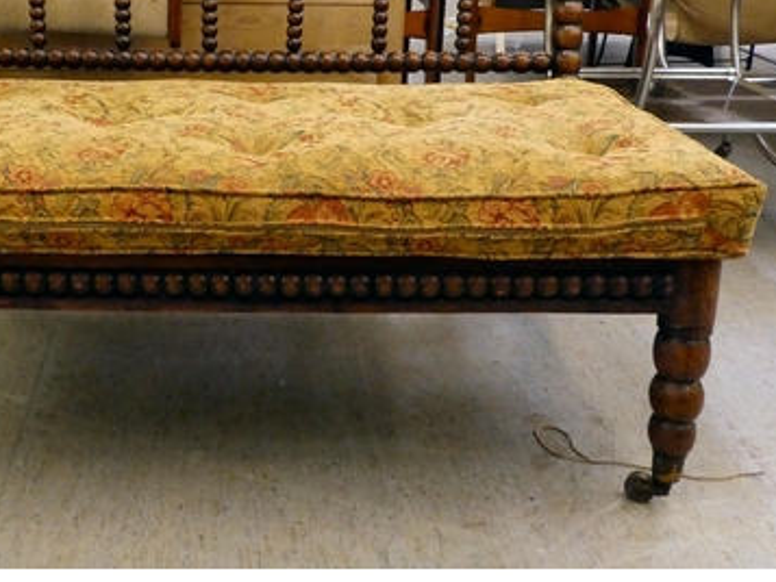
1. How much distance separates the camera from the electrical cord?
191cm
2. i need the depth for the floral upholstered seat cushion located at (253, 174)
171cm
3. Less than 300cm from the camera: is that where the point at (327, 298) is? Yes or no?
yes
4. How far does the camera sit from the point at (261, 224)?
170cm
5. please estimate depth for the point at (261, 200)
170cm
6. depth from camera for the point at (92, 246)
172cm
